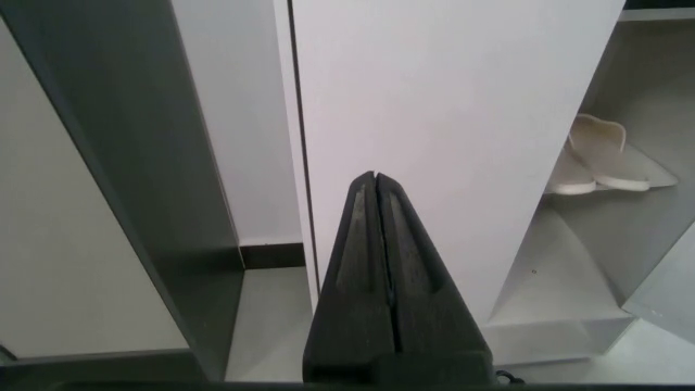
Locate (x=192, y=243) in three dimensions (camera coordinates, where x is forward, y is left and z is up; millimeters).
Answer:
(551, 237, -64)

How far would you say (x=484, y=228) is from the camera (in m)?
0.436

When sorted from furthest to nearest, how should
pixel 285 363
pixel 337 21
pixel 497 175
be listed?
pixel 285 363
pixel 497 175
pixel 337 21

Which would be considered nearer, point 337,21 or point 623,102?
point 337,21

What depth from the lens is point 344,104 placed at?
33.1 cm

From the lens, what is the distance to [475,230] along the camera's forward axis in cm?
43.8

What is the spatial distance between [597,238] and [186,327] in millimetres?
714

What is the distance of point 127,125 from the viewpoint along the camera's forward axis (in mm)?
388

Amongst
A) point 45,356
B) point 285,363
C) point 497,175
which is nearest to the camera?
point 497,175

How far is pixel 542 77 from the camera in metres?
0.320

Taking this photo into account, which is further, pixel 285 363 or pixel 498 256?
pixel 285 363

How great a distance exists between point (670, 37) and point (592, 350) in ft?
1.738

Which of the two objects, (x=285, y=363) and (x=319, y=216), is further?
(x=285, y=363)

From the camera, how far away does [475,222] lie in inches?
16.91

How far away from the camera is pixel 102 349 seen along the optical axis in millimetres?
525

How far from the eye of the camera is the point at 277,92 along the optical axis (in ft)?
1.954

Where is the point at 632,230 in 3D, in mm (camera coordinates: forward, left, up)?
(561, -463, -45)

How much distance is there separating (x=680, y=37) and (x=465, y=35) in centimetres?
42.3

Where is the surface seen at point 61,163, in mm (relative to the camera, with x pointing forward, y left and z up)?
(333, 269, 37)

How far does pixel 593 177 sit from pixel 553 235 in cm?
26.2

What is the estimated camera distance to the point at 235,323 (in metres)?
0.738

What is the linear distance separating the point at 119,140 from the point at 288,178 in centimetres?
35.1

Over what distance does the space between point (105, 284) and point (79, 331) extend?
12.2cm
